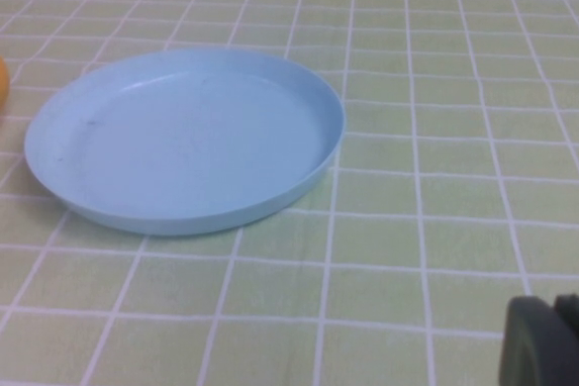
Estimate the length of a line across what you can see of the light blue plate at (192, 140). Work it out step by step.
True size ≈ 17.9 cm
Edge pixels: (25, 151), (342, 133)
Size in the image = √((342 − 25)² + (151 − 133)²) = 318 px
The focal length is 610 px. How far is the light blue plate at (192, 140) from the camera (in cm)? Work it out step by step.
Distance = focal length × true size ÷ size in the image = 610 × 17.9 ÷ 318 = 34.3 cm
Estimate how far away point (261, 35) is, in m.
0.484
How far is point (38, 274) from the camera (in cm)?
29.7
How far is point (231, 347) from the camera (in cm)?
26.8
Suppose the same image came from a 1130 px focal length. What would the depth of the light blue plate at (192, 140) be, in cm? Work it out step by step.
Distance = focal length × true size ÷ size in the image = 1130 × 17.9 ÷ 318 = 63.6 cm
